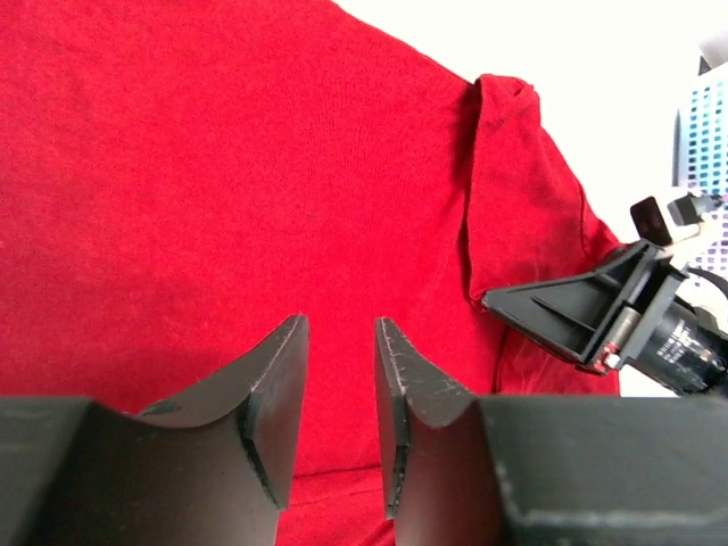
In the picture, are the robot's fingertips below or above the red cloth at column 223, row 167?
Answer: Below.
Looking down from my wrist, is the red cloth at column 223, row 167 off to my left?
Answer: Yes.
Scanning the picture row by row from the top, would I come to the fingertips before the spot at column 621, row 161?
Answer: No.
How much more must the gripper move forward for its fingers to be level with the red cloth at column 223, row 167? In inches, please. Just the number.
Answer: 4.2
